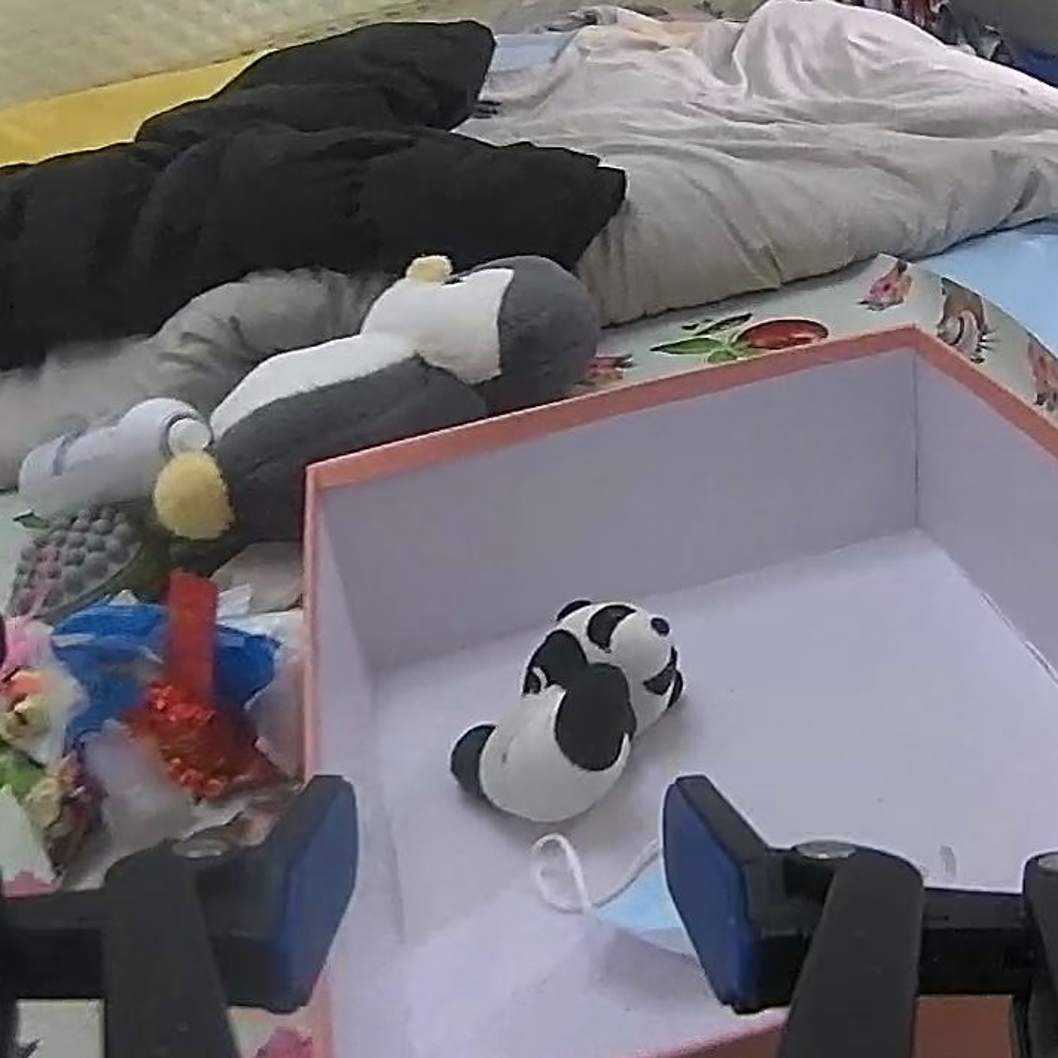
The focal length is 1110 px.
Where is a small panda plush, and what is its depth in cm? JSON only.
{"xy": [603, 674], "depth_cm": 42.1}
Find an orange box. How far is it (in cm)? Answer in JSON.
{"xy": [950, 648], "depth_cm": 48.7}
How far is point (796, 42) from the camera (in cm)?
127.7
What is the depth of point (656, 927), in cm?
38.5
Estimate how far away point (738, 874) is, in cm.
9.6
